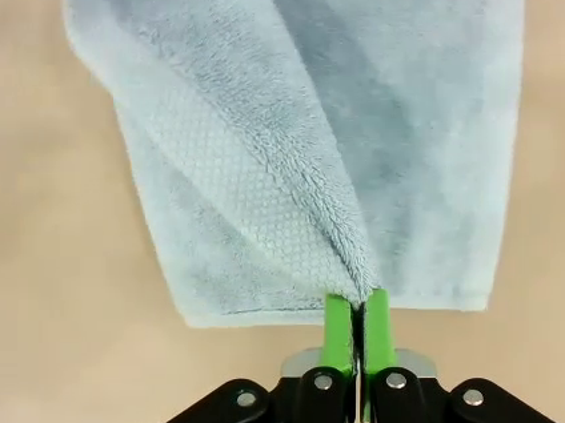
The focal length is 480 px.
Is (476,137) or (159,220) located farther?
(159,220)

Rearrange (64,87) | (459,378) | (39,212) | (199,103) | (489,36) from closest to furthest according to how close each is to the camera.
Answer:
(199,103), (489,36), (64,87), (39,212), (459,378)

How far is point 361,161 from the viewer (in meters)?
0.23

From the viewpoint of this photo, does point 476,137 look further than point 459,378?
No

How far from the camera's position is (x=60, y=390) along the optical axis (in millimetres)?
301

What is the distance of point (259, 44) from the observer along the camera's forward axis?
0.16 m

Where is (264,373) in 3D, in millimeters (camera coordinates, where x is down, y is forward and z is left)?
(96, 276, 12)

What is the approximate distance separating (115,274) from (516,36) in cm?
24.3

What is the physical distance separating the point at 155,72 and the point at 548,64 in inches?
7.04

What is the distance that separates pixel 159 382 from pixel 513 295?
22.1cm

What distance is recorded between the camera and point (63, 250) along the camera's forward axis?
258 millimetres

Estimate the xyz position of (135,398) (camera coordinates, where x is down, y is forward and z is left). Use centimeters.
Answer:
(12.3, 29.5, 10.0)

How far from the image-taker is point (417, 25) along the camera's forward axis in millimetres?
199

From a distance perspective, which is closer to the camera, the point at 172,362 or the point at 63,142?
the point at 63,142

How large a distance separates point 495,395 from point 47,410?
0.33m

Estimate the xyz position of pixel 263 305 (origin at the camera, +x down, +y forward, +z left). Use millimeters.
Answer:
(49, 251, 11)

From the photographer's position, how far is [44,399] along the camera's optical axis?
0.31 meters

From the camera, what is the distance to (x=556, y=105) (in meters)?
0.21

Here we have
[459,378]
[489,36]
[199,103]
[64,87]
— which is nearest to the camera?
[199,103]

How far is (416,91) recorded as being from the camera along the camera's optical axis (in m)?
0.21

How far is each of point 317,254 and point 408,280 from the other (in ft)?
0.37

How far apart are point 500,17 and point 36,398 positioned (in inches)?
15.01

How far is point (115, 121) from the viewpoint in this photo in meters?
0.23
